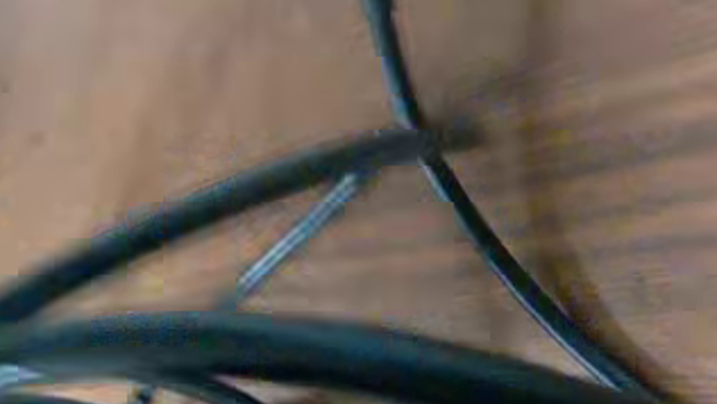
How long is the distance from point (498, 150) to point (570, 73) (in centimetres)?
2.6

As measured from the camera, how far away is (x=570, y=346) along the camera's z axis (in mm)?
164

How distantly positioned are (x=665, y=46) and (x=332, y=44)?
0.101m

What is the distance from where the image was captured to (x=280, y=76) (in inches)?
9.38

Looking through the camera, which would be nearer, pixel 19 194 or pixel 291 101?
pixel 291 101

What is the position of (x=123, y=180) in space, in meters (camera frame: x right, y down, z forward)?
(-0.099, -0.009, 0.313)

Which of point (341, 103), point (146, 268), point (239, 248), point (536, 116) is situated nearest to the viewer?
point (536, 116)

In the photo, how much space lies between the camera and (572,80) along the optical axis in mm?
166

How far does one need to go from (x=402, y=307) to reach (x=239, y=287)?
0.076 m

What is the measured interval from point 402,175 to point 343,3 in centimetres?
5.5

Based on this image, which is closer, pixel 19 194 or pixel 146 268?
pixel 146 268

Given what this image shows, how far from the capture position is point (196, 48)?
0.891 feet

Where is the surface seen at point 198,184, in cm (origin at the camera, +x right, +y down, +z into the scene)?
(-5.8, -0.6, 27.3)

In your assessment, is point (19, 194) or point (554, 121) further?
point (19, 194)

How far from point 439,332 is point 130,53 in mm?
186

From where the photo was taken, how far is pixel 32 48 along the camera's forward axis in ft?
1.233

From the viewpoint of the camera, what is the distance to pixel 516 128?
0.176m

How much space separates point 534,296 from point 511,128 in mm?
40

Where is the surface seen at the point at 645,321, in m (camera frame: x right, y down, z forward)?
(0.061, 0.025, 0.154)

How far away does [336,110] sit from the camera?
0.723 ft

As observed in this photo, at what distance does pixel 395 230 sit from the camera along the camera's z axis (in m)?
0.204

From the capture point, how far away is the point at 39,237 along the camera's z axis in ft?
1.237

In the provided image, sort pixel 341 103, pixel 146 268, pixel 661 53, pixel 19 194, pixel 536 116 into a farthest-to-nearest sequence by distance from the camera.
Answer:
1. pixel 19 194
2. pixel 146 268
3. pixel 341 103
4. pixel 536 116
5. pixel 661 53
